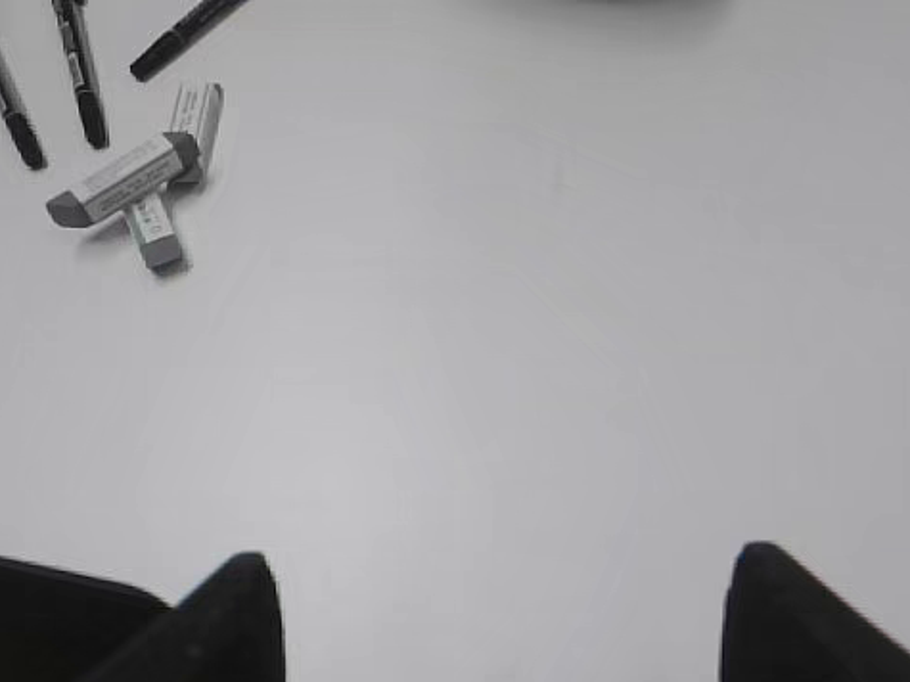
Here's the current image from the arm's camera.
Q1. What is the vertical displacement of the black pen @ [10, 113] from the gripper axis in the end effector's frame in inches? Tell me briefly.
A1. Nudge it 0.9 in up.

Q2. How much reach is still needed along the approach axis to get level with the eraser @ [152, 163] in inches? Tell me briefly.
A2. 12.1 in in the pointing direction.

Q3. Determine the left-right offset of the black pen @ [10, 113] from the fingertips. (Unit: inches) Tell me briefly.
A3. Roughly 8.5 in left.

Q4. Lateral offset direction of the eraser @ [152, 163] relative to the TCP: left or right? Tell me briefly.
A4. Easy: left.

